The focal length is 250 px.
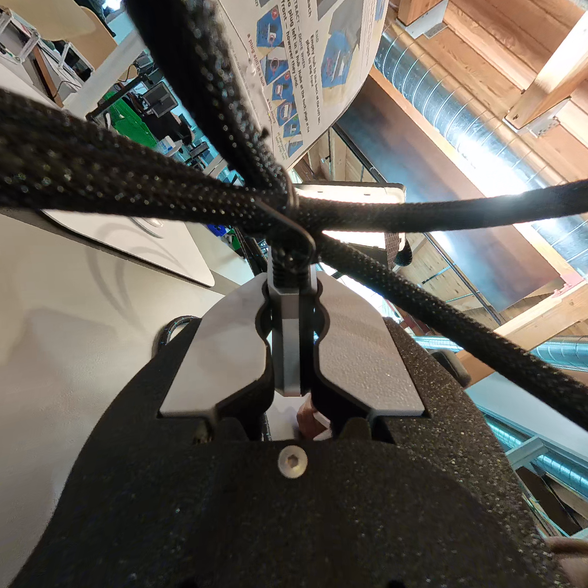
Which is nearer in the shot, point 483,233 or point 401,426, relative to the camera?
point 401,426

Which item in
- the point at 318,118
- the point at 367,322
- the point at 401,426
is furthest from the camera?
the point at 318,118

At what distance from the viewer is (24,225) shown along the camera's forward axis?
0.134m

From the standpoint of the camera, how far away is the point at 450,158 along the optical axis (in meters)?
2.121

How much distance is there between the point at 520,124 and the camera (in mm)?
1703

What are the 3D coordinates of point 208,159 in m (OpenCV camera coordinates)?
(-1.672, -2.638, 4.835)

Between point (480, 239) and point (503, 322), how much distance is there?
1.974 metres

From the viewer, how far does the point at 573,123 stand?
1762 millimetres

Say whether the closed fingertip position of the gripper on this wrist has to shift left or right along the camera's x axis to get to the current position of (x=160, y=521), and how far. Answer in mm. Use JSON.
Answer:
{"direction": "left", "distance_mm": 22}

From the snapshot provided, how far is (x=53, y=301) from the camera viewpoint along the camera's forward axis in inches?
4.87

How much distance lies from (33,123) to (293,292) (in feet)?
0.243

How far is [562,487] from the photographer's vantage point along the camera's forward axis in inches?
134.99

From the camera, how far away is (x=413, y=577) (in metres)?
0.037

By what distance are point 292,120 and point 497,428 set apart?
4.541 meters

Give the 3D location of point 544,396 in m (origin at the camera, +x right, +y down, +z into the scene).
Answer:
(0.064, 0.026, 0.063)

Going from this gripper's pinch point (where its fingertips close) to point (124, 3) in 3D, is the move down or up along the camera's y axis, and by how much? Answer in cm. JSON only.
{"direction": "up", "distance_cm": 3.0}

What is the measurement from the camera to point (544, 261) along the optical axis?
1903mm

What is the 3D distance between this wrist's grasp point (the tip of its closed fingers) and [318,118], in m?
0.345

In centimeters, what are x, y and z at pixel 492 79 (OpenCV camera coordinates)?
(159.5, -172.3, 197.9)

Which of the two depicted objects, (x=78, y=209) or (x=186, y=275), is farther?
(x=186, y=275)

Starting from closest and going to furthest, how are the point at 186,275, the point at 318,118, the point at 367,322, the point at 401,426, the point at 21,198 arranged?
the point at 21,198 → the point at 401,426 → the point at 367,322 → the point at 186,275 → the point at 318,118

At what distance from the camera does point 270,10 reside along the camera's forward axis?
0.746 feet

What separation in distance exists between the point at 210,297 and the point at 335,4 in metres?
0.353

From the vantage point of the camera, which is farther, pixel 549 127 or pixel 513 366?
pixel 549 127

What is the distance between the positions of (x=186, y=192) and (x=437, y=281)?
561.8 centimetres

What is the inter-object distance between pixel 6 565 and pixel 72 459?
29 mm

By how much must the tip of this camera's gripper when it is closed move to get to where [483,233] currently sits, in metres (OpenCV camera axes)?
(1.571, -0.494, 1.902)
